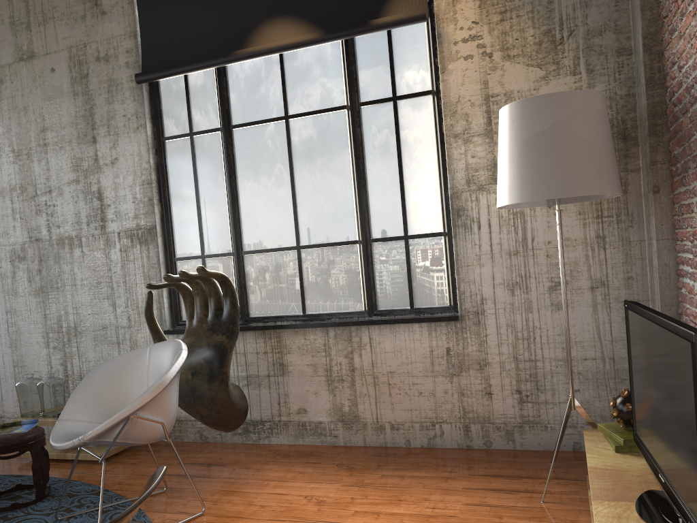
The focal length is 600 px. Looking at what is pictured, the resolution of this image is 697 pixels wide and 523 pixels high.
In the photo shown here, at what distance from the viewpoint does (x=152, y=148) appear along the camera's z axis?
517cm

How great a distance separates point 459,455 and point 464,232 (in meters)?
1.58

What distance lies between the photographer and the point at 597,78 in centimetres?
394

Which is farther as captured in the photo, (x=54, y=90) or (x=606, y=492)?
(x=54, y=90)

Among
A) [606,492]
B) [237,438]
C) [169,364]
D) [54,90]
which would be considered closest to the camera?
[606,492]

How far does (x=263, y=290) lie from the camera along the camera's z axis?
4971 mm

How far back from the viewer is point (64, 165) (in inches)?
214

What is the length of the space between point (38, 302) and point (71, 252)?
617 mm

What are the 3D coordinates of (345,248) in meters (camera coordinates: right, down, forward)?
(-0.02, -0.26, 4.71)

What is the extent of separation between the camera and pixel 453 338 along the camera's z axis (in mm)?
4368

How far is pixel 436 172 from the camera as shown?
175 inches

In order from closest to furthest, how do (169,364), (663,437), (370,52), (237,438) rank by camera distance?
(663,437) < (169,364) < (370,52) < (237,438)

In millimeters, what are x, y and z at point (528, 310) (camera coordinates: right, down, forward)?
(1247, 202, 4180)

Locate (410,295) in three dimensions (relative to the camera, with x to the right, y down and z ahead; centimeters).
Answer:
(47, 11, 455)

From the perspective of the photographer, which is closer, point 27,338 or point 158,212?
point 158,212

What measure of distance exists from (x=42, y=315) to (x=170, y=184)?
5.93 ft

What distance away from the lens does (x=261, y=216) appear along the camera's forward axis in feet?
16.2

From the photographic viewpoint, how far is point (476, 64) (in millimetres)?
4190

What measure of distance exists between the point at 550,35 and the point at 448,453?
2.95 metres

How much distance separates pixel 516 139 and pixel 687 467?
6.42ft

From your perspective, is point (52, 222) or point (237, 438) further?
point (52, 222)

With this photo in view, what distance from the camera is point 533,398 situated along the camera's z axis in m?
4.21

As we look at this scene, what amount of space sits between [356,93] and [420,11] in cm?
75
